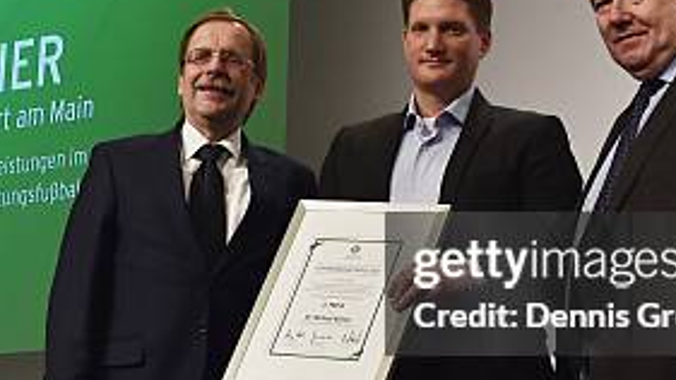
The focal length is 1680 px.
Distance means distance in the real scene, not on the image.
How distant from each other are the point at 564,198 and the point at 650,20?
315mm

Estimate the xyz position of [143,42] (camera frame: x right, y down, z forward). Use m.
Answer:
(-0.41, -0.31, 3.56)

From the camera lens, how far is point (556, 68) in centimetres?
345

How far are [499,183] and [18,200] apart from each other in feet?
4.95

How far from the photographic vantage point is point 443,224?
238 centimetres

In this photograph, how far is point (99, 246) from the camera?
8.75 ft

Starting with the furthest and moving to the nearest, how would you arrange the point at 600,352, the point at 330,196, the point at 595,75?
the point at 595,75 > the point at 330,196 > the point at 600,352

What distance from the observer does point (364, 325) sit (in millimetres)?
2382

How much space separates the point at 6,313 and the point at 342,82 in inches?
35.0

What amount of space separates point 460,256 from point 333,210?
21cm

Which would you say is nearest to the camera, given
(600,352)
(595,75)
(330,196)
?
(600,352)

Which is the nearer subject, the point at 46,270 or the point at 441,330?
the point at 441,330

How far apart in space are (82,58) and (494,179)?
1.45 metres

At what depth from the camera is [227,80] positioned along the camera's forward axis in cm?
273

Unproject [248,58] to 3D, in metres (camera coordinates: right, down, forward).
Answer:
(-0.15, -0.21, 2.75)

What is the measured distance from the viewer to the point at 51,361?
2619 mm

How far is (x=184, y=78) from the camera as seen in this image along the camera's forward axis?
9.07ft

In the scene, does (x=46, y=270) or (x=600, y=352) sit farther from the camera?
(x=46, y=270)

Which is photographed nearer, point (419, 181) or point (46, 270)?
point (419, 181)

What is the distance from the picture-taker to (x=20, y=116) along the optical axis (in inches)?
144

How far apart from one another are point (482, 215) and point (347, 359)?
0.28 metres

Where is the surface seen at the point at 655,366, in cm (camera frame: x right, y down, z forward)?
(39, 22, 208)

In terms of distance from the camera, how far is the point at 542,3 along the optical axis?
11.4 ft
